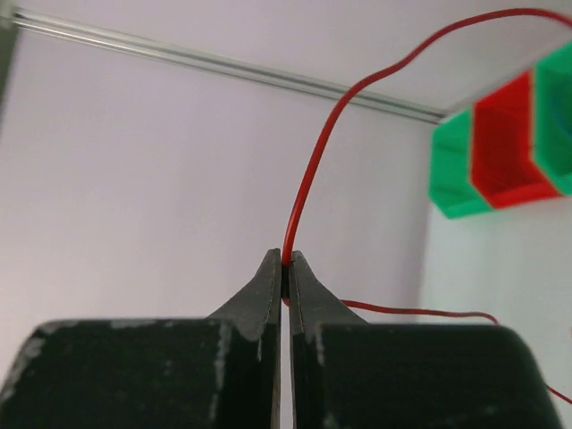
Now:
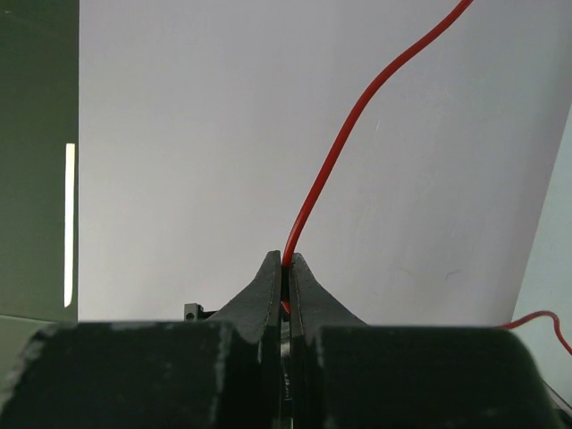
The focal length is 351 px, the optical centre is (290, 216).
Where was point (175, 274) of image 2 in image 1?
hidden
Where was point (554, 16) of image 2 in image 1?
[410, 151]
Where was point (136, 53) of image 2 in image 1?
[58, 150]
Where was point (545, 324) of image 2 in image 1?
hidden
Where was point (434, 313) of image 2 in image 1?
hidden
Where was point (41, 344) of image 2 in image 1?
on the gripper
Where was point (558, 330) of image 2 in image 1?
hidden
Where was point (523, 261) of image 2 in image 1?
hidden
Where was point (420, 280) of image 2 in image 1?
hidden
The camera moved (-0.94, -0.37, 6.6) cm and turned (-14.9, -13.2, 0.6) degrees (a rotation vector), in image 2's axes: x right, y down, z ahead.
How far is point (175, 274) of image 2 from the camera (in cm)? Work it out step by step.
Match in image 1: hidden, so can't triangulate
Depth ≈ 74.9 cm
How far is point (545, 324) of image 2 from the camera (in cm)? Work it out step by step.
Match in image 1: hidden, so can't triangulate
Depth ≈ 60.9 cm
